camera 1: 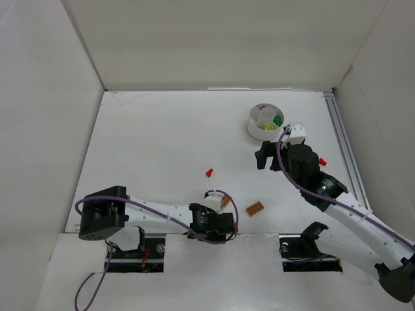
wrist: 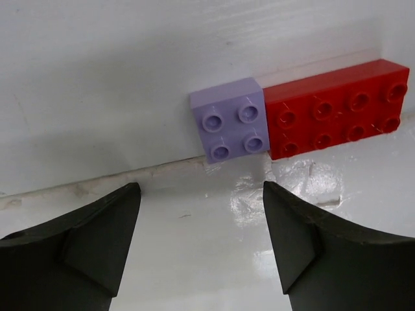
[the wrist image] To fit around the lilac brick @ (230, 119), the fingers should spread 31 mm.
